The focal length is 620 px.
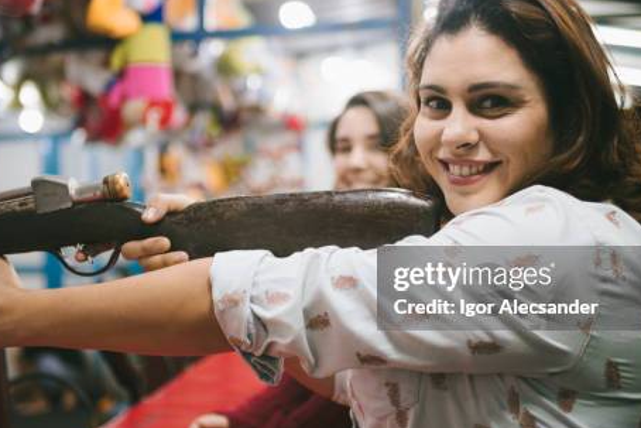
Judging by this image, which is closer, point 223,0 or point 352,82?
point 223,0

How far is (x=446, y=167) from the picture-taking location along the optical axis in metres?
0.98

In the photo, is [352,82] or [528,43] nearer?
[528,43]

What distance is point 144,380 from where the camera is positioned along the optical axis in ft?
8.94

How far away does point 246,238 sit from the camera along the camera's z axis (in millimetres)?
1006

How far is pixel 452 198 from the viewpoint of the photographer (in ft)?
3.24

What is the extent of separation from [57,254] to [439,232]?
0.70 m

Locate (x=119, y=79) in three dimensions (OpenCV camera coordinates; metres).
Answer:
(-1.06, -0.71, 3.24)

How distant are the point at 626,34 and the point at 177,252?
7.04m

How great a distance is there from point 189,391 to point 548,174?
1832mm

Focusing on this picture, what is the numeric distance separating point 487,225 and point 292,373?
59 centimetres

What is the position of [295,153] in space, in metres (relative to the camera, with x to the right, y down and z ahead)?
(-0.33, -0.81, 8.24)

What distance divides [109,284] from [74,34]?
2.74 metres

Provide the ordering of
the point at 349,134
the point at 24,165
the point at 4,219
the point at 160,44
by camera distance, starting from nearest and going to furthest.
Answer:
the point at 4,219 → the point at 349,134 → the point at 160,44 → the point at 24,165

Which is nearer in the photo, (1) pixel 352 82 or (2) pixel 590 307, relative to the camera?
(2) pixel 590 307

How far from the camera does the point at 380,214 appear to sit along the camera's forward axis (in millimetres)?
954

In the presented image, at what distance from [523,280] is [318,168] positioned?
334 inches

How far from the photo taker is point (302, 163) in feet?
30.1

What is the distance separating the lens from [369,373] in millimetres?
943

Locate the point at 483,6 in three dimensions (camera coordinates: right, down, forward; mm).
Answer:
(243, -309, 929)

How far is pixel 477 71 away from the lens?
0.90m

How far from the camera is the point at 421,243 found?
0.83 meters

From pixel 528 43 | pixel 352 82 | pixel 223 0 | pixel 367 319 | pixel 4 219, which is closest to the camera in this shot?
pixel 367 319
